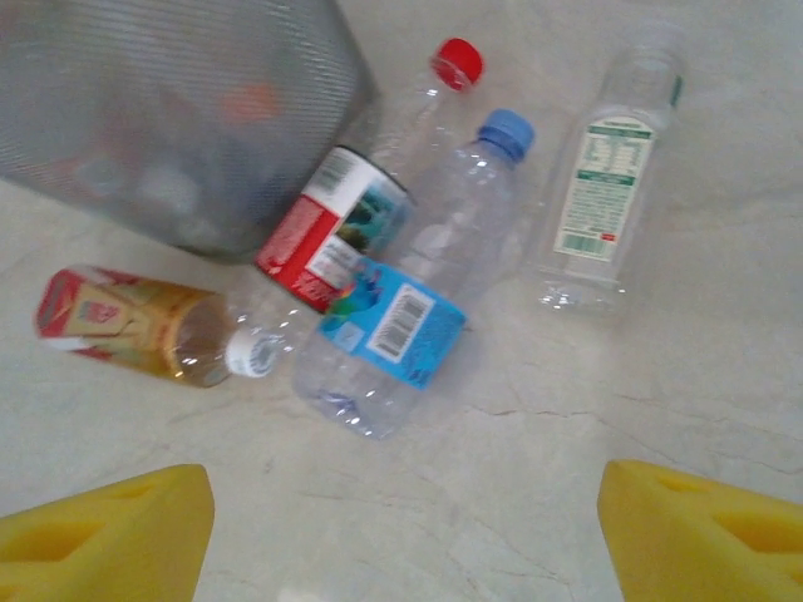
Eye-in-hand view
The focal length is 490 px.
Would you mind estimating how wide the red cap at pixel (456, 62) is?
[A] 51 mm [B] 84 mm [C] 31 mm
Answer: C
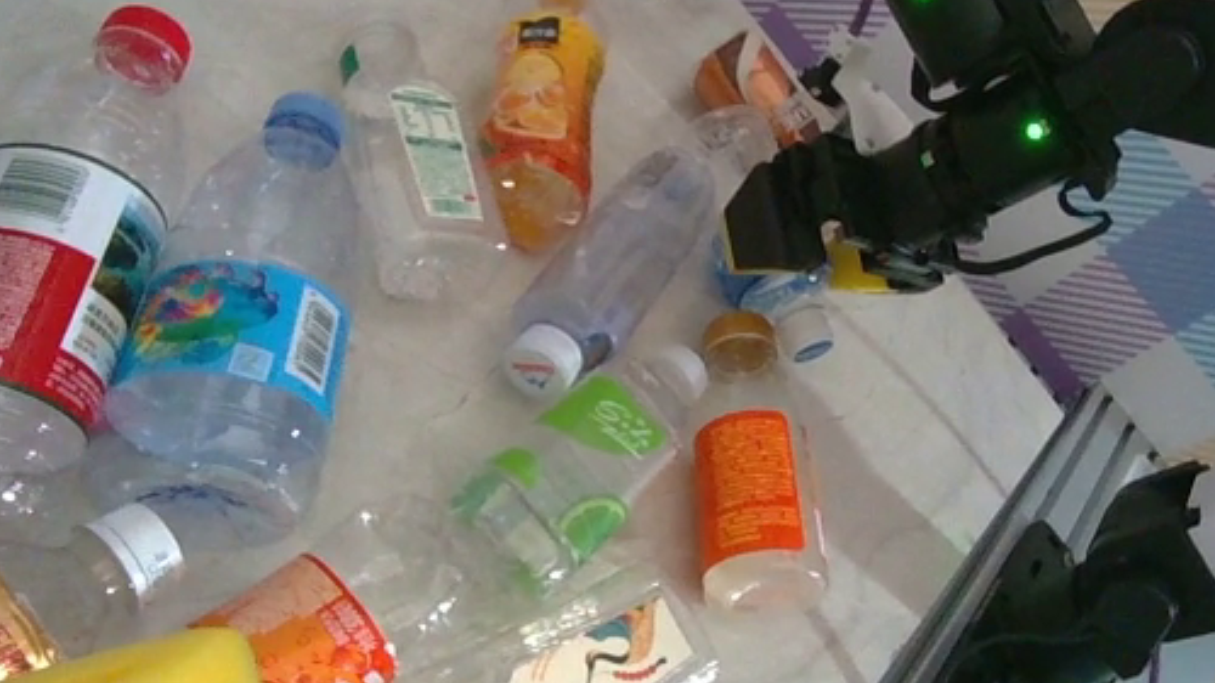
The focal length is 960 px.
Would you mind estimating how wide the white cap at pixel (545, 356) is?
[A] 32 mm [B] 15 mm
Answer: A
